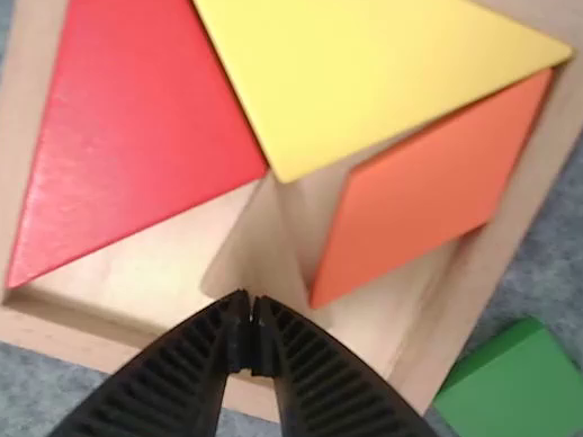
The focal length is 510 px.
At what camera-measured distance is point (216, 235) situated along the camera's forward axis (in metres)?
0.128

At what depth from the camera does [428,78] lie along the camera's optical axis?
111mm

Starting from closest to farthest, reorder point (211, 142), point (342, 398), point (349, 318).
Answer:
point (342, 398)
point (211, 142)
point (349, 318)

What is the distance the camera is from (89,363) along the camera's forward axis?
130 millimetres

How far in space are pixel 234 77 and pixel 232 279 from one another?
0.160ft

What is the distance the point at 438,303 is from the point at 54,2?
0.111 metres

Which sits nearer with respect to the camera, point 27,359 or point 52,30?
point 52,30

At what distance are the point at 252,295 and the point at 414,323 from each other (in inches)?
1.77

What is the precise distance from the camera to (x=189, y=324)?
106 mm

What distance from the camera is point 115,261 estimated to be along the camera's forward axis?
129 millimetres

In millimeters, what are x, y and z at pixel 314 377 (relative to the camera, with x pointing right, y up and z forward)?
(4, -30, 96)

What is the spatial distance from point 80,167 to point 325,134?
2.17 inches

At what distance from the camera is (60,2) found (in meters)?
0.104

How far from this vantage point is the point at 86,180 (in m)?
0.114

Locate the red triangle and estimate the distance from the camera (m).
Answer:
(134, 126), 0.111 m

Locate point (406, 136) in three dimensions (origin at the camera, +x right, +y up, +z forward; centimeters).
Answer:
(2.7, 1.9, 12.0)

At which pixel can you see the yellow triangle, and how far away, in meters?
[358,48], 0.109 meters

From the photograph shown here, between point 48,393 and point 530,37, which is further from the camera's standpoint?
point 48,393

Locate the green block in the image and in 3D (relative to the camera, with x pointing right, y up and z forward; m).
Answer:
[516,398], at (0.061, -0.048, 0.137)

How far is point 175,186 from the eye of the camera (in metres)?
0.115
